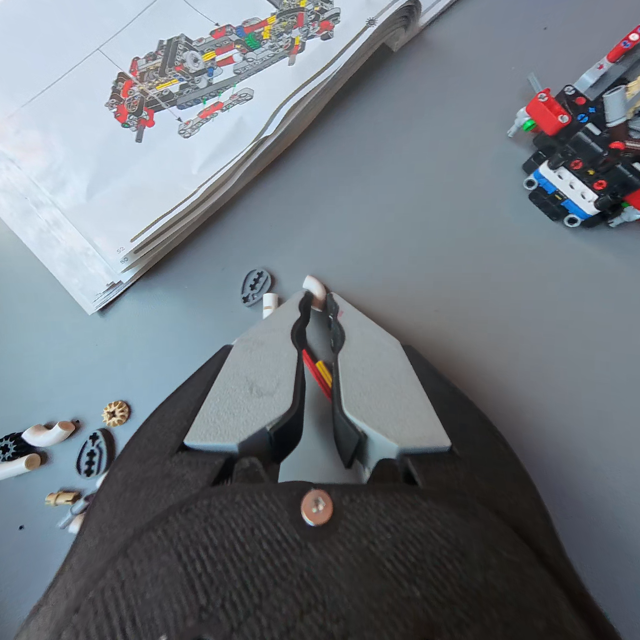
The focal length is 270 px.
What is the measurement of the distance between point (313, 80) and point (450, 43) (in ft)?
0.38

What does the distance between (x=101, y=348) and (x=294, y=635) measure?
0.16 m

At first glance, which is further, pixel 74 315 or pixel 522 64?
pixel 522 64

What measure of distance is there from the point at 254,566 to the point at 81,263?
0.589 feet

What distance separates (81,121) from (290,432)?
8.38 inches

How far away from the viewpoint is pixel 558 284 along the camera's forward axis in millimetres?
159

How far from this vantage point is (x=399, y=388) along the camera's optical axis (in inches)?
3.11

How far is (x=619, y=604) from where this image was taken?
133 millimetres

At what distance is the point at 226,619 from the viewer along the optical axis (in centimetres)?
3.8

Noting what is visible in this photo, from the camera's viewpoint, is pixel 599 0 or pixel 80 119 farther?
pixel 599 0

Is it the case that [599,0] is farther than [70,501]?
Yes

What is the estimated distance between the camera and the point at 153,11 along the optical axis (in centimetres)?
16.8

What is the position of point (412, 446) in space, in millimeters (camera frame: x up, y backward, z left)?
(-30, -64, -22)

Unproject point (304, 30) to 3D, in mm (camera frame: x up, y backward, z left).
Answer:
(171, -159, 9)

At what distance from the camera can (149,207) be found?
14.1cm

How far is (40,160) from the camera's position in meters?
0.15

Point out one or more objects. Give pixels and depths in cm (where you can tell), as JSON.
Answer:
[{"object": "grey table", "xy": [415, 242], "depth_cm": 16.2}, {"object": "booklet", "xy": [138, 156], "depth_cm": 15.1}, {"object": "yellow rod", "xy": [325, 373]}, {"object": "model", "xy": [588, 156], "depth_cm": 13.7}, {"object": "short white tube", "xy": [269, 303]}]

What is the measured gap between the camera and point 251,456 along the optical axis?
0.06m
